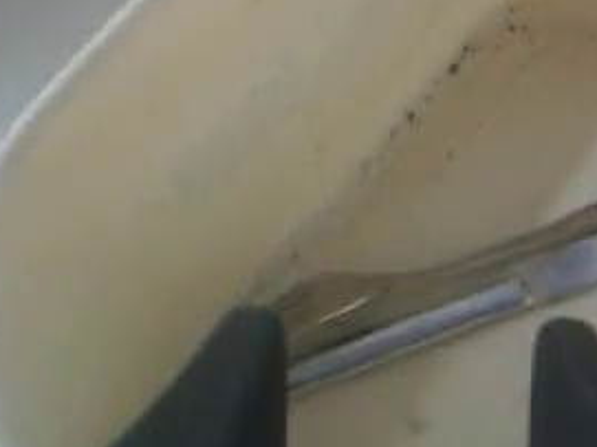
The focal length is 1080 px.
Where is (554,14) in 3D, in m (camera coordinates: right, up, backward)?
(0.087, 0.071, -0.361)

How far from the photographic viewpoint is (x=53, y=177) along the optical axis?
0.201m

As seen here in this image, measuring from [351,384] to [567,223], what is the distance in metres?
0.085

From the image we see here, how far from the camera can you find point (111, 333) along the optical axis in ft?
0.786

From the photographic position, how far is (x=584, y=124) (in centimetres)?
35.3

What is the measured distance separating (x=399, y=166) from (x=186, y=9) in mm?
153

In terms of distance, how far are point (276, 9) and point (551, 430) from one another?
0.495ft

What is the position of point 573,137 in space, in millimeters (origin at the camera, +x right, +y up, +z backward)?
(91, 28, -352)

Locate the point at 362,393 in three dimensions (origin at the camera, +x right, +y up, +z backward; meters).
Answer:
(0.019, -0.049, -0.320)

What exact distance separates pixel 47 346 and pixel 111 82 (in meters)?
0.050

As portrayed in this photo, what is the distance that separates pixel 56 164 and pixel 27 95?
0.561 ft

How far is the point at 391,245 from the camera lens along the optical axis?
338mm

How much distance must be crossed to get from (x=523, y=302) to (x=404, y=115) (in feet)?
0.242

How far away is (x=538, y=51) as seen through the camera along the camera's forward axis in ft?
1.191

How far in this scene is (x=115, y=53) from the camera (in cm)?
19.7

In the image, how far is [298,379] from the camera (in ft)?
1.056

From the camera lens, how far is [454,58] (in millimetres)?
360

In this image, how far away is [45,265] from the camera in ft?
0.683
